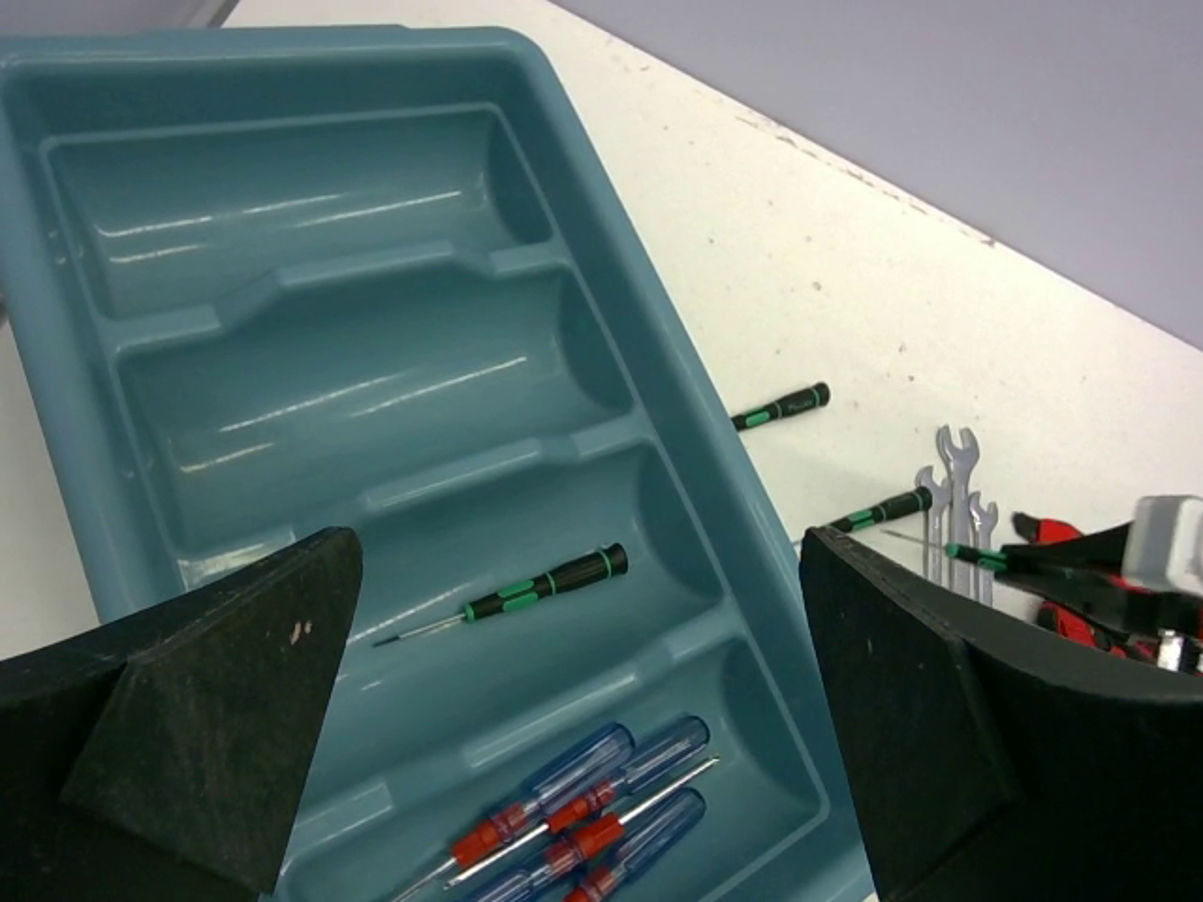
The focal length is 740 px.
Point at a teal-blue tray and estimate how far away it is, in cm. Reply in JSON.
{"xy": [331, 280], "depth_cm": 36.6}
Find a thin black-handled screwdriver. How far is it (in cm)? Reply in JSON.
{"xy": [816, 395], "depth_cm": 53.6}
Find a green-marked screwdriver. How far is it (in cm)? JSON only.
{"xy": [608, 562], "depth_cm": 42.6}
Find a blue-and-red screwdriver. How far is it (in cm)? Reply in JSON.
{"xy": [683, 741], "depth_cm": 40.7}
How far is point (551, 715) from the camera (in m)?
0.333
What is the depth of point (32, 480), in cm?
35.0
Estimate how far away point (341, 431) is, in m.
0.405
